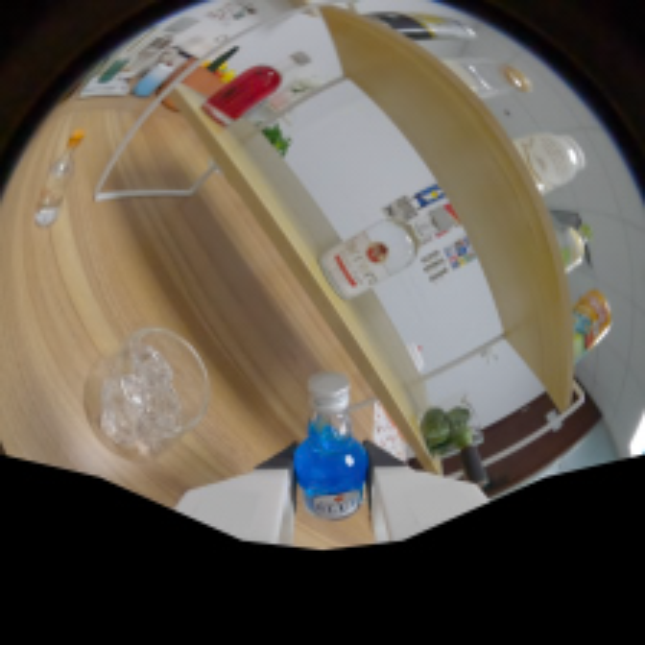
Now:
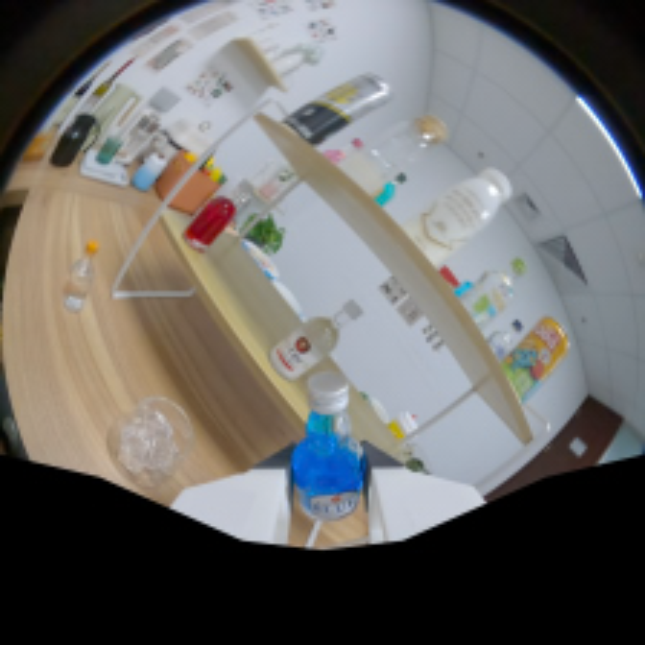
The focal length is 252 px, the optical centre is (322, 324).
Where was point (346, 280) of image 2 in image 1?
[349, 196]
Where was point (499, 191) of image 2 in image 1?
[577, 159]
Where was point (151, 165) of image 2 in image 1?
[156, 72]
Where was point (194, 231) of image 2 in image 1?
[217, 102]
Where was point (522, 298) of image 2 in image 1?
hidden
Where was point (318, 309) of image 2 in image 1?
hidden
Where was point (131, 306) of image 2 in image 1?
[117, 208]
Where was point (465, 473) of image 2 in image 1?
hidden
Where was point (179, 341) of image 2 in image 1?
[177, 246]
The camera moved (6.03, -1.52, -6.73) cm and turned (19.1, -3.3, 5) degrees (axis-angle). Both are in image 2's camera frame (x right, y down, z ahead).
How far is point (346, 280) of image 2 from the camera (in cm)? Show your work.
Match in image 1: (349, 196)
Lens distortion: too large to triangulate
Depth ~ 205.5 cm
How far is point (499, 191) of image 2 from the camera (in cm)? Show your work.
Match in image 1: (577, 159)
Lens distortion: too large to triangulate
Depth ~ 18.0 cm
